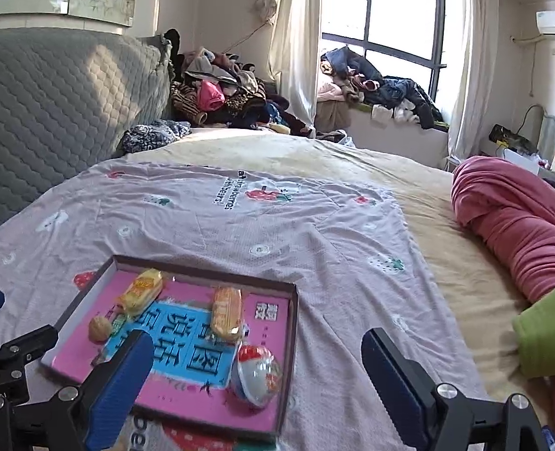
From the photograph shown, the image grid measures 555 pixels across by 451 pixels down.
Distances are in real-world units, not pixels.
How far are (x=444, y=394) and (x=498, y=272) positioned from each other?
71.1cm

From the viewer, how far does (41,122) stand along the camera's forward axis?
657mm

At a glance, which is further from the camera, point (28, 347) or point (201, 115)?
point (201, 115)

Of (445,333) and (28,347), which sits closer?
(28,347)

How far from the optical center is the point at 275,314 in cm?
39.1

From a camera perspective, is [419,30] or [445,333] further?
[419,30]

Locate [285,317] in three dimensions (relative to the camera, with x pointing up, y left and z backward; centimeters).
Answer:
(-12.7, -1.1, -38.9)

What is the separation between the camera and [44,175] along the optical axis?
2.283 feet

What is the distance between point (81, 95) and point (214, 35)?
6.039 ft

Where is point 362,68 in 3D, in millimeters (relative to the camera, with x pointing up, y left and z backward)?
(1635, -890, -2600)

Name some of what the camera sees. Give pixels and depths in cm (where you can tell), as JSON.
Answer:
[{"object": "grey quilted headboard", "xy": [4, 121]}, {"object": "rolled pink blanket", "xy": [516, 225]}, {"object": "egg toy", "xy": [257, 375], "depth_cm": 25.7}]

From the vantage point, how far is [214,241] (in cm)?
52.3

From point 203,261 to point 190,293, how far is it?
6.6cm

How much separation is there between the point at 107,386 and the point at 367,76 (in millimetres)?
3127

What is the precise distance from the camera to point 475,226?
0.695m

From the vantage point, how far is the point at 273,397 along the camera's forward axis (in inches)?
10.88

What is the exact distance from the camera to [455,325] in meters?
0.400

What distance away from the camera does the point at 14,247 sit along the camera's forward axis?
41.8 centimetres
